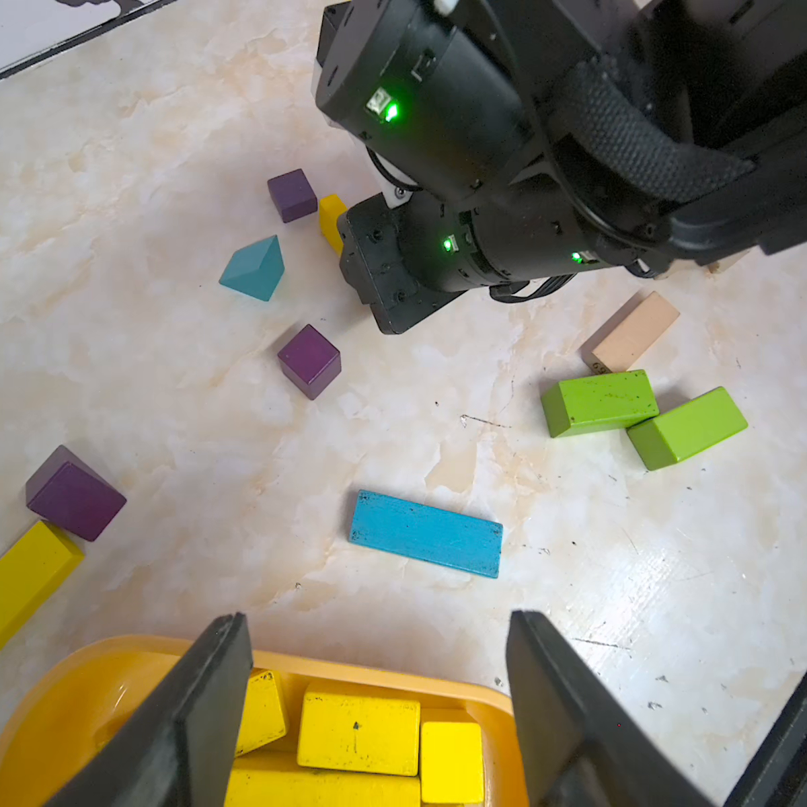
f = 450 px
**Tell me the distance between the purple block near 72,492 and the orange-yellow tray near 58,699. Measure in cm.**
Around 10.0 centimeters.

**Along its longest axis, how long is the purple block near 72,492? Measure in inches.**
Around 1.9 inches.

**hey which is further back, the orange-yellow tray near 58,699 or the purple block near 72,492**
The purple block.

